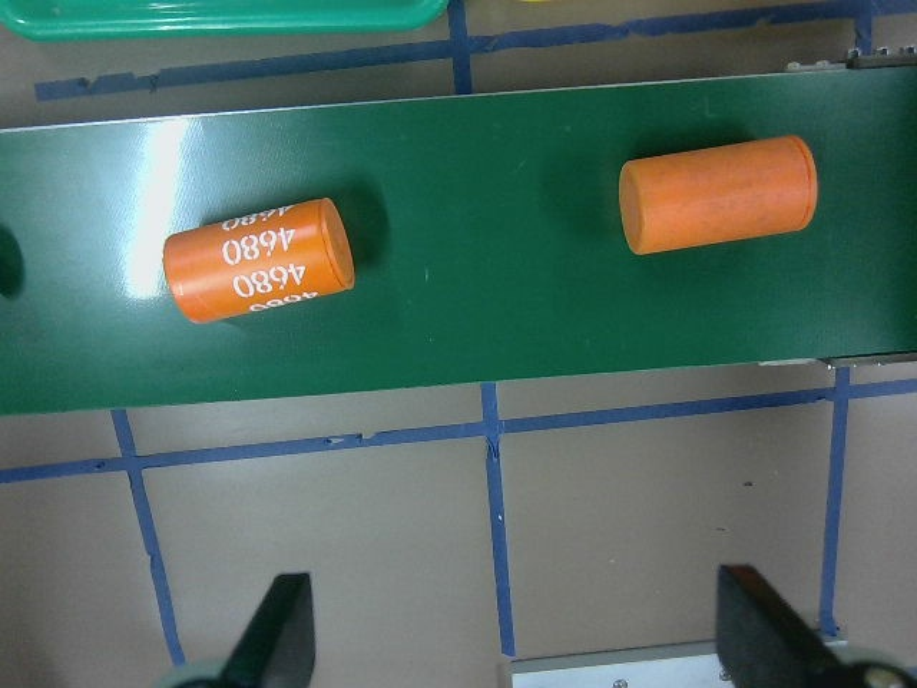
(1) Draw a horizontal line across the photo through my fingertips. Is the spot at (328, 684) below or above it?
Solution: In the photo, the spot at (328, 684) is below the fingertips.
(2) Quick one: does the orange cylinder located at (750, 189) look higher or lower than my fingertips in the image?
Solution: The orange cylinder located at (750, 189) is higher in the image.
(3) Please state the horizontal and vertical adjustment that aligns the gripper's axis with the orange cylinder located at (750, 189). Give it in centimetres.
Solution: You'd move 12.3 centimetres to the right and 11.2 centimetres up.
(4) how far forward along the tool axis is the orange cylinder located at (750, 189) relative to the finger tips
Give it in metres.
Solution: Something like 0.166 metres.
